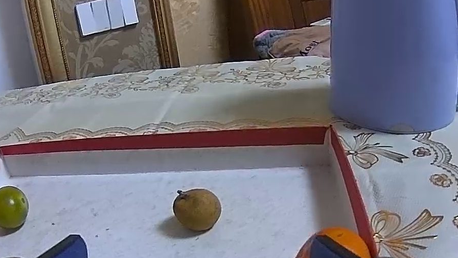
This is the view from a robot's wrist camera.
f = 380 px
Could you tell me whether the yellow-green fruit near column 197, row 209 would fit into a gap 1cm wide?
no
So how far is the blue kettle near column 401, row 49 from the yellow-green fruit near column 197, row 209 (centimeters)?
24.4
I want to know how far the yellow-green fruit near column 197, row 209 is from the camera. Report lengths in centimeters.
24.1
